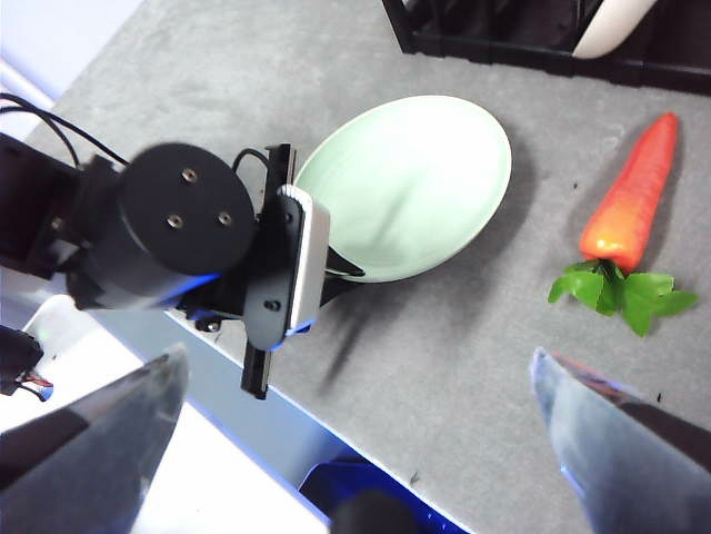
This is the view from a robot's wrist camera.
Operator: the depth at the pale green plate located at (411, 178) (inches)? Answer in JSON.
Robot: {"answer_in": 17.7}
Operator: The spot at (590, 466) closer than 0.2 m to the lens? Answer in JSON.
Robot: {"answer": true}
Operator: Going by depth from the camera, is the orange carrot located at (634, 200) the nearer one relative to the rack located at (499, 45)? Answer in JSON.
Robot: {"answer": true}
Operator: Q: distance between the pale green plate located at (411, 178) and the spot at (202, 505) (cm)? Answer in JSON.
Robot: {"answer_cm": 32.0}
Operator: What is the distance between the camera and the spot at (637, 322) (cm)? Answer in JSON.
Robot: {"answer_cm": 32.0}
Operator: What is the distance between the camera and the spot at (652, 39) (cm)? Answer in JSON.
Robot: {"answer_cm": 39.4}
